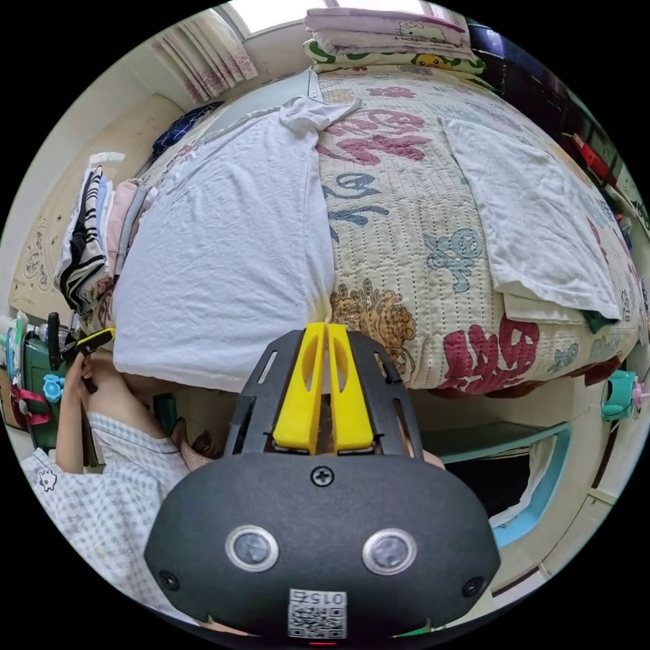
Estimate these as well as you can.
The range from the camera to the point at (459, 302) is 6.7 in.
The point at (488, 375) sits 6.7 in from the camera.
Depth-wise, of the point at (206, 174) and the point at (330, 282), the nearer is the point at (330, 282).
The z-distance from the camera to the point at (267, 267) is 8.1 in.
